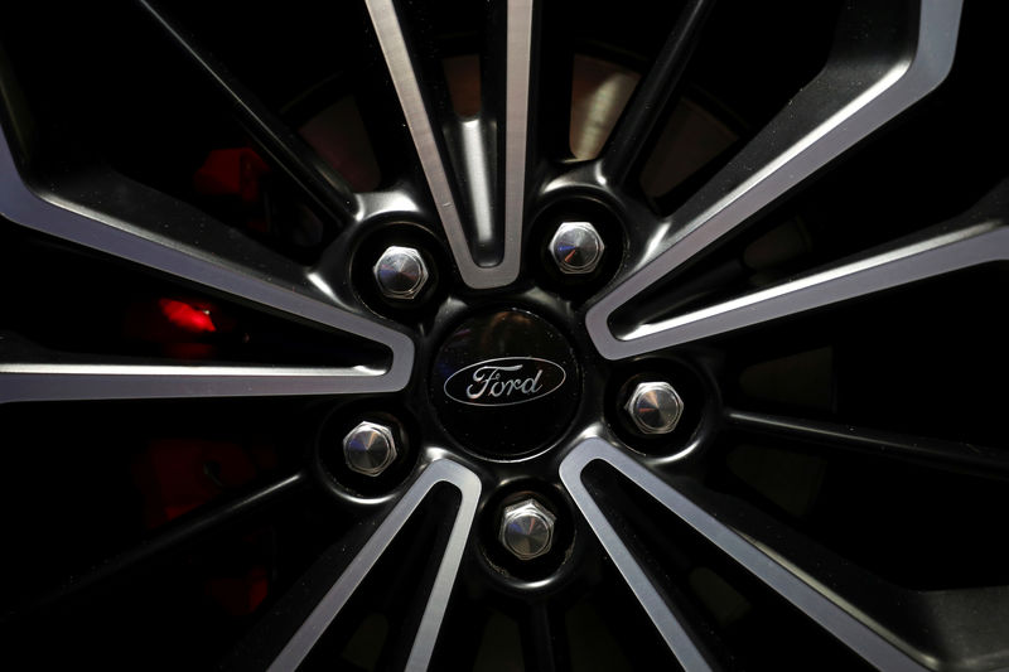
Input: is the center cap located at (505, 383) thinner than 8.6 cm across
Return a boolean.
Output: True
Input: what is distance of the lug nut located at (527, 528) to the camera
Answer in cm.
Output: Around 51.2 cm.
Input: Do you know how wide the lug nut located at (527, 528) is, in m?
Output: roughly 0.022 m
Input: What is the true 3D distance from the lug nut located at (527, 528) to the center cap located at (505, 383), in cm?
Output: The distance is about 5.3 cm.
